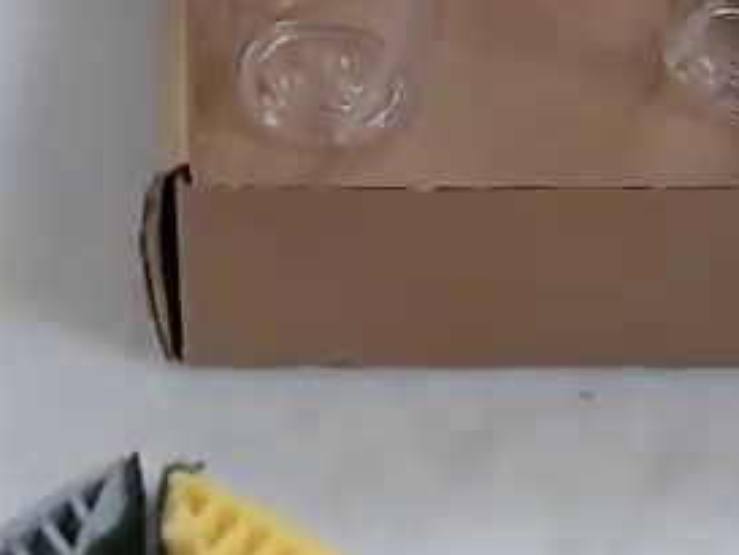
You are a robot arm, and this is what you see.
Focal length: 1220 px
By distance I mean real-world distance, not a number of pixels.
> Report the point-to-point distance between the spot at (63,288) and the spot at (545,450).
~9.9 cm
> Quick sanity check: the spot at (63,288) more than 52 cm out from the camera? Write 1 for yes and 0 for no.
0
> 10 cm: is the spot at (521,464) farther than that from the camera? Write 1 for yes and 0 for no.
1
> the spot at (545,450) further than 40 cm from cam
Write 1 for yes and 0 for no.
0
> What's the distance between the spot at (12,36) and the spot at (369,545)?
Somewhere around 14.9 cm.
